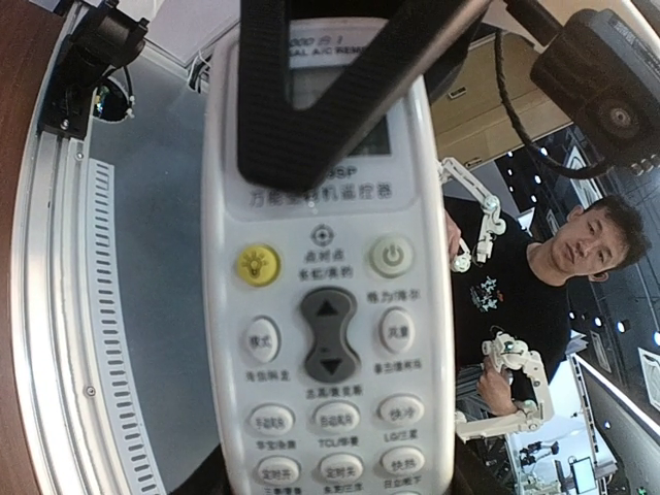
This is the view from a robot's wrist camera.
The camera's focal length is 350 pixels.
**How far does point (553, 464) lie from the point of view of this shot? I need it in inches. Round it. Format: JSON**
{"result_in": 107}

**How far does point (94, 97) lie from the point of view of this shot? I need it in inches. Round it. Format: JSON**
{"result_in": 15}

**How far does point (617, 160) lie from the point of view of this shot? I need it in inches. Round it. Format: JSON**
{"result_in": 4}

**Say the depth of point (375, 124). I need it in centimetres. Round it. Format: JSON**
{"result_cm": 6}

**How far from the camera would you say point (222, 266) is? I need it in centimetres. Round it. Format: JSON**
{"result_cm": 6}

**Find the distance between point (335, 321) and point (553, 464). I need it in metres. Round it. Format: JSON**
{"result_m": 4.08}

